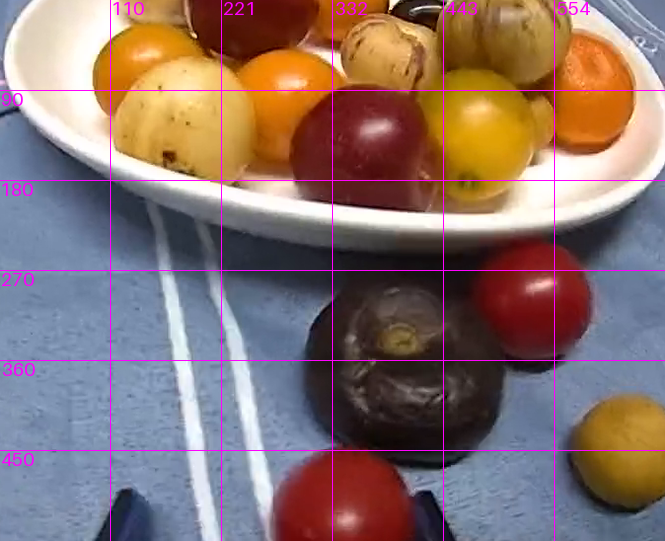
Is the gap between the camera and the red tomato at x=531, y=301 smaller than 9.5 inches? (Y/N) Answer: Y
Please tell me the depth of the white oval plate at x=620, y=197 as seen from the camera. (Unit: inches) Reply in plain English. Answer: Around 6.1 inches.
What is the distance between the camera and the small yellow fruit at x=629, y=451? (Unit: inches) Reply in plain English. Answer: 4.6 inches, roughly.
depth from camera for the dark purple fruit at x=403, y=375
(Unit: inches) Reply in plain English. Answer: The camera is 4.8 inches from the dark purple fruit at x=403, y=375.
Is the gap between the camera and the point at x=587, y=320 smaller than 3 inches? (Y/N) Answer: N
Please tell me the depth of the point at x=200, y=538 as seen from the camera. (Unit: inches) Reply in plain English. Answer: That's 4.5 inches.
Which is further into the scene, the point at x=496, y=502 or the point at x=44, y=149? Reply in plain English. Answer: I'd go with the point at x=44, y=149.
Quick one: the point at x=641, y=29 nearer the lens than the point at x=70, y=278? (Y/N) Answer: N
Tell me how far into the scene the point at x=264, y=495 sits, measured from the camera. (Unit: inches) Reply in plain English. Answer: Its depth is about 4.8 inches.
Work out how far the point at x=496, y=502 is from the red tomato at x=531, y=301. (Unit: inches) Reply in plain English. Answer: It comes to 1.9 inches.
